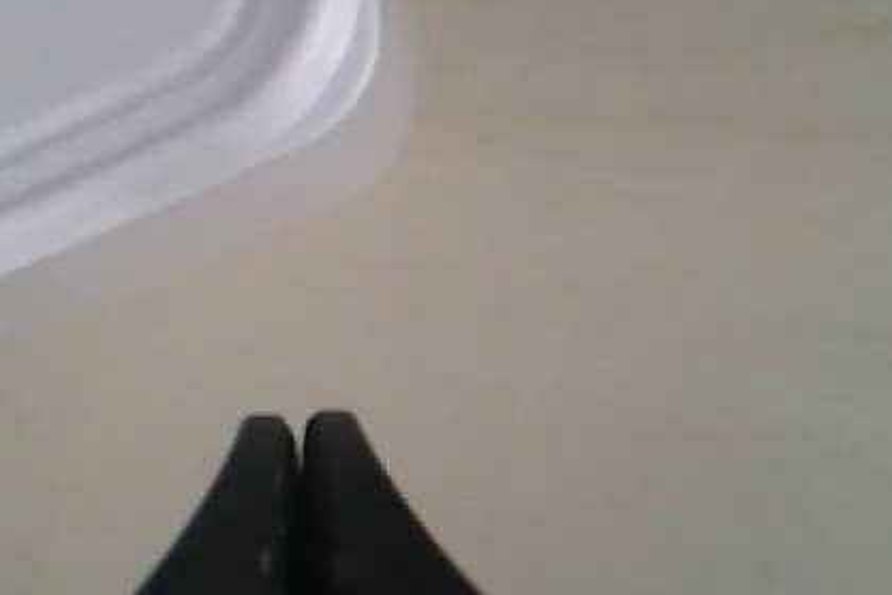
Tell me the sideways offset of the container at pixel (3, 26) relative to the end effector.
Left by 64 mm.
How far away along the pointing direction is the container at pixel (3, 26) from the gripper fingertips?
132 mm.
What's the vertical misalignment between the gripper heading and the container at pixel (3, 26), seen in the wrist cam?
Up by 28 mm.
